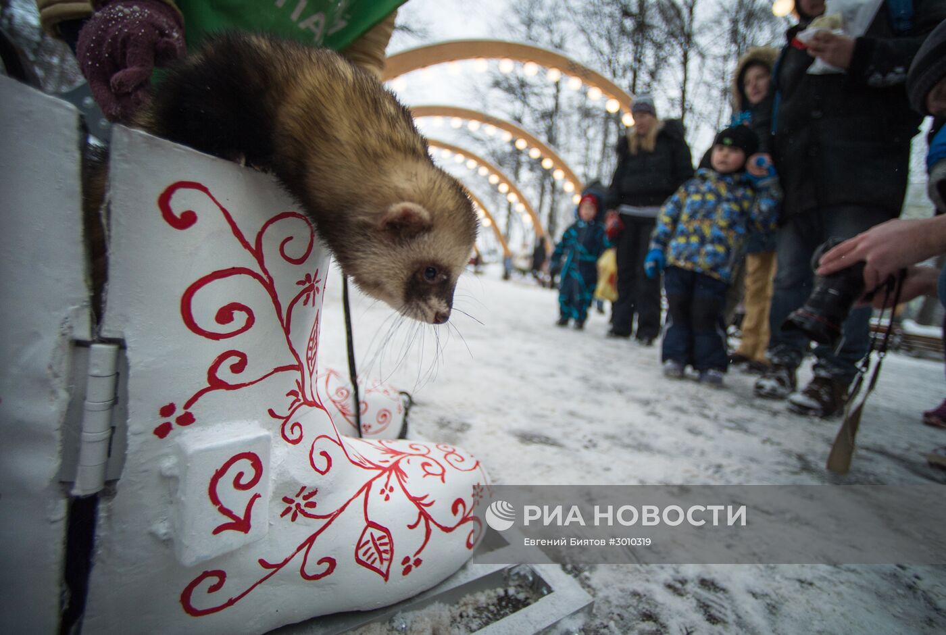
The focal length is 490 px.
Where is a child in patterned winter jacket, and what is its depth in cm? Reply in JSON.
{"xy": [709, 250], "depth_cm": 192.2}
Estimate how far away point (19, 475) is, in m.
0.423
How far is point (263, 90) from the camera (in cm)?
55.8
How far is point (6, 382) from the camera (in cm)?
41.4
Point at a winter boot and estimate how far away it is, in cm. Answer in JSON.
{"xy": [820, 398], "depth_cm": 157.3}
